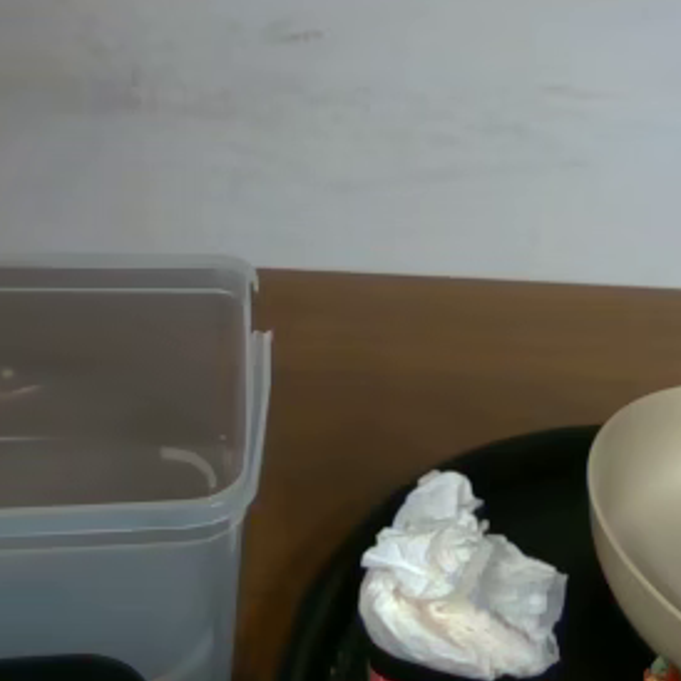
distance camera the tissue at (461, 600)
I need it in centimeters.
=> It's roughly 29.6 cm from the lens.
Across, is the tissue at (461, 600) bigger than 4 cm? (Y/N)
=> Y
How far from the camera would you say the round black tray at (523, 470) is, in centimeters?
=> 40.8 cm, roughly.
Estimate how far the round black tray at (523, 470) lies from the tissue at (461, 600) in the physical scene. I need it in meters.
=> Straight line: 0.124 m.
